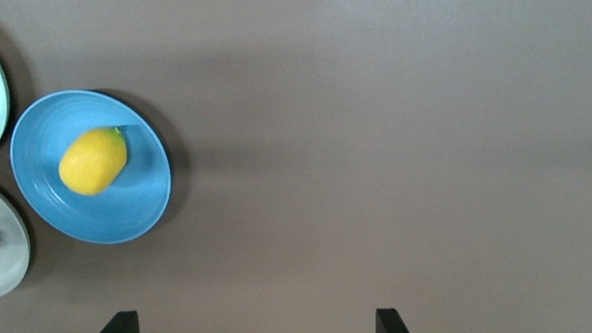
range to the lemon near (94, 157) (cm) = 44.4
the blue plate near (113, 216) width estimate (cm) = 19.7
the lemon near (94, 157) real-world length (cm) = 8.5
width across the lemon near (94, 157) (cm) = 5.8
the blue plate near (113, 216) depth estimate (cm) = 52.3
